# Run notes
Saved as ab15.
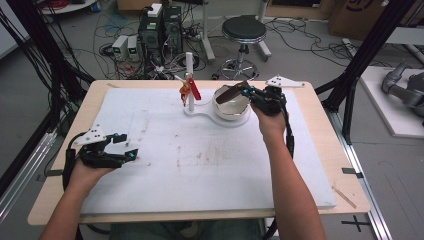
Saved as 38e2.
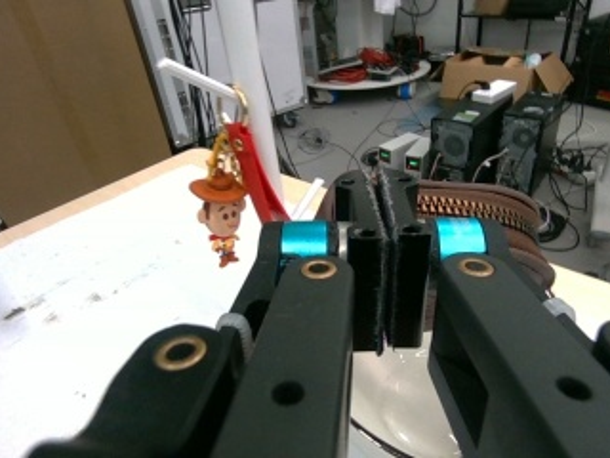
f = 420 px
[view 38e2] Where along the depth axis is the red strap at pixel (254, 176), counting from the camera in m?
0.26 m
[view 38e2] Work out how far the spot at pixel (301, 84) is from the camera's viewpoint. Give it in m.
2.48 m
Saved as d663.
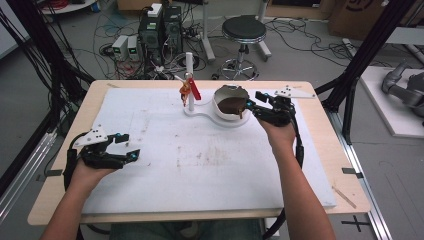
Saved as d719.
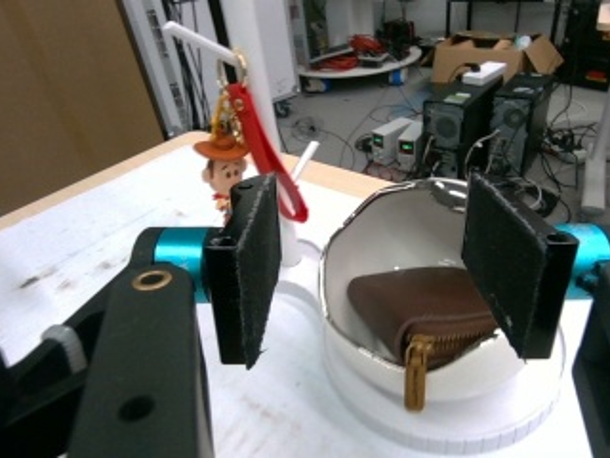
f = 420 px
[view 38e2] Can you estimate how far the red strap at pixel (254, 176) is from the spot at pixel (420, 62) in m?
3.07 m
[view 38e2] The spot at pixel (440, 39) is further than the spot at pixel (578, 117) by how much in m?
0.98 m
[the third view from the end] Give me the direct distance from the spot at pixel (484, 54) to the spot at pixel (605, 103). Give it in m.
0.75 m
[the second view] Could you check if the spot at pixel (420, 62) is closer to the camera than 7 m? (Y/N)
Y
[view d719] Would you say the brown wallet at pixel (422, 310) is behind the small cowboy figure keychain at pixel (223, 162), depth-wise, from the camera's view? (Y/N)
N
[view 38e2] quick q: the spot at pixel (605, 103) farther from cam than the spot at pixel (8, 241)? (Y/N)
Y
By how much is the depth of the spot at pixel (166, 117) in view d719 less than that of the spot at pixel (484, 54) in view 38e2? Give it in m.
0.51 m
